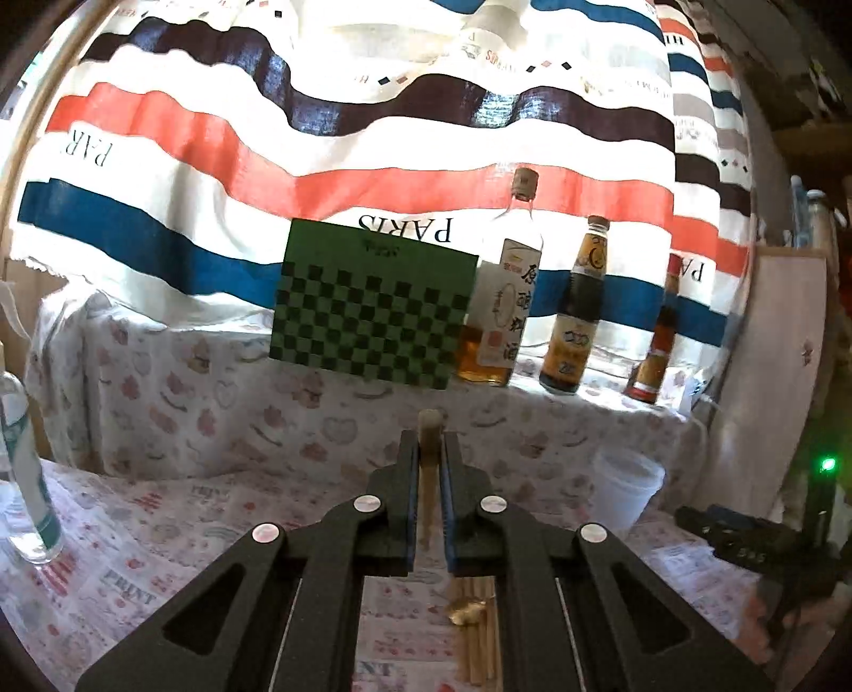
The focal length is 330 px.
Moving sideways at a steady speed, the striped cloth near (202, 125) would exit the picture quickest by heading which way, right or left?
left
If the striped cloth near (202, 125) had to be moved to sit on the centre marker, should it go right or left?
right
